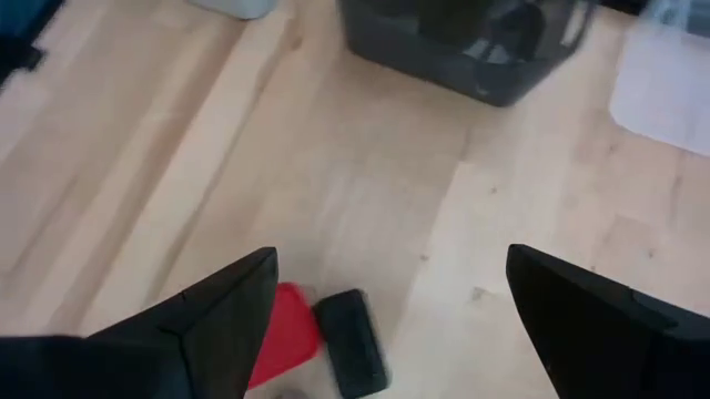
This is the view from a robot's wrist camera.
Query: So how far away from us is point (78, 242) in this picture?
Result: 29.7cm
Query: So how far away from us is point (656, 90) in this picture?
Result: 33.0cm
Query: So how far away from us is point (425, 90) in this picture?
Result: 33.1cm
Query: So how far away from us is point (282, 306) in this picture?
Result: 20.6cm
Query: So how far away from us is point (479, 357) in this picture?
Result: 27.4cm
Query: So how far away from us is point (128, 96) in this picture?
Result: 33.1cm
